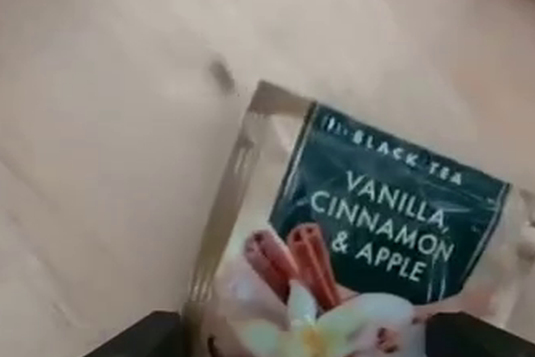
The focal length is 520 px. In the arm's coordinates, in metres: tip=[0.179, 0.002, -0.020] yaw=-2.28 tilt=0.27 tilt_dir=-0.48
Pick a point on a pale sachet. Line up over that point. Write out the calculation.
Pale sachet: pixel (357, 304)
Spot straight below the gripper: (307, 324)
Gap right in the picture: about 0.009 m
Gap up in the picture: about 0.006 m
Picture right, in the arm's axes = (cos(yaw), sin(yaw)) = (cos(-2.28), sin(-2.28)) = (-0.651, -0.759)
Picture up, in the arm's axes = (-sin(yaw), cos(yaw)) = (0.759, -0.651)
Move = gap right * picture right + gap up * picture up = 0.009 * (-0.651, -0.759) + 0.006 * (0.759, -0.651) = (-0.001, -0.011) m
Goal = tip + move = (0.179, 0.002) + (-0.001, -0.011) = (0.178, -0.009) m
Length of the move = sqrt((-0.001)^2 + (-0.011)^2) = 0.011 m
Already lined up (within 0.02 m)? 0.011 < 0.02, so yes
